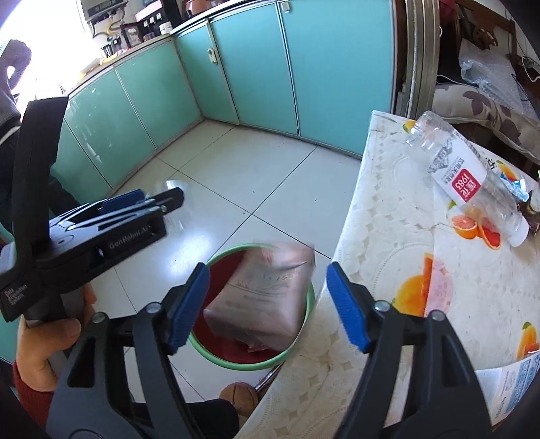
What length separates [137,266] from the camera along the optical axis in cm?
72.5

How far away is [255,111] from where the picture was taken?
3.342 feet

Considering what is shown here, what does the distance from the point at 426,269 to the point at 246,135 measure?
1143mm

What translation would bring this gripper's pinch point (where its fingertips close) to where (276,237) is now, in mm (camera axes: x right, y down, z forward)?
(26, 52, 563)

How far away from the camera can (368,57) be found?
0.472 meters

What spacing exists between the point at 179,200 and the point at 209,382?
58.0 centimetres

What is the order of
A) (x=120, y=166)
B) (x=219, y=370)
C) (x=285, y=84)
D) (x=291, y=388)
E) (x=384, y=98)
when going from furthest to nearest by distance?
(x=120, y=166) → (x=285, y=84) → (x=384, y=98) → (x=219, y=370) → (x=291, y=388)

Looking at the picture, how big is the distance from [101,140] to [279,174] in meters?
1.076

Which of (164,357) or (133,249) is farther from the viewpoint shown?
(133,249)

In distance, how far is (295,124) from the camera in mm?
920

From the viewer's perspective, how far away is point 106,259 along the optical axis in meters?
0.080

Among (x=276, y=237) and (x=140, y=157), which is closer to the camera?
(x=276, y=237)

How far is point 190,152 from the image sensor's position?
1156mm

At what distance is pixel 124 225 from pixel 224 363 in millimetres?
300

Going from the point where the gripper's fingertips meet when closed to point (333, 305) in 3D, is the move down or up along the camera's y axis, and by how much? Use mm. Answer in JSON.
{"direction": "down", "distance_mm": 26}

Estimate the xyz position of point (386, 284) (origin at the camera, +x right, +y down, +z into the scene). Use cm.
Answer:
(8.4, 5.2, 12.4)

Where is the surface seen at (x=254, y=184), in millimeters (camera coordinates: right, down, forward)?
(-62, -113, 870)

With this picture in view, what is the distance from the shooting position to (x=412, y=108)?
33.6cm

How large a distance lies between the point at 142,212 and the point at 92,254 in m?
0.043

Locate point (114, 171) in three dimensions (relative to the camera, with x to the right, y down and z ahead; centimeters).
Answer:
(-99.1, -25.7, 104.6)

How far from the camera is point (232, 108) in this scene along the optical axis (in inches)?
43.35

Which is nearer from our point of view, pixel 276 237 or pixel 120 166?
pixel 276 237

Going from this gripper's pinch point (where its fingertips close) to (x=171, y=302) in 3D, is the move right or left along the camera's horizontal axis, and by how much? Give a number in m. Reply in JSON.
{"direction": "left", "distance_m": 0.043}

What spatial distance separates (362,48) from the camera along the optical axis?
458 mm

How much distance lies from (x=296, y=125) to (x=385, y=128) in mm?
747

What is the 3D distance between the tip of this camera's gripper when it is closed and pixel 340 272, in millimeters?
45

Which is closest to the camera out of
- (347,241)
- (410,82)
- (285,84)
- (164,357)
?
(164,357)
